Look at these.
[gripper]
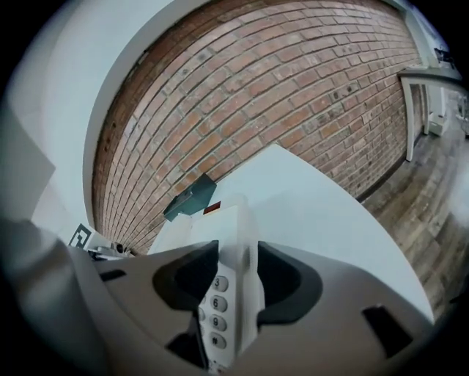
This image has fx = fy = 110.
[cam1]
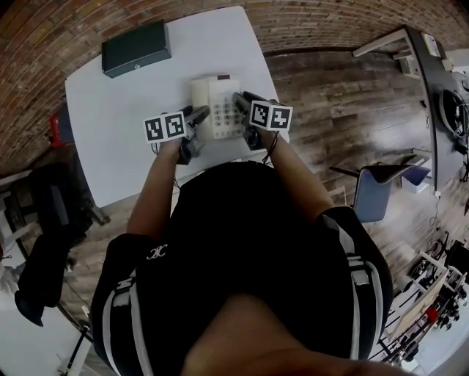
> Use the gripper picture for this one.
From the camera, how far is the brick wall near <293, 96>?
33.2 centimetres
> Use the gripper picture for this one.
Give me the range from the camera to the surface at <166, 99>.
34.0 centimetres
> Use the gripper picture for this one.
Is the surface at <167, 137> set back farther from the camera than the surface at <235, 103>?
yes
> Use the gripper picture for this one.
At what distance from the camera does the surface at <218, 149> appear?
45.0 centimetres
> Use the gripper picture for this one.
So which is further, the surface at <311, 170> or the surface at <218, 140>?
the surface at <218, 140>
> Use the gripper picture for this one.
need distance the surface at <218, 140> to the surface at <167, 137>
23.5 centimetres
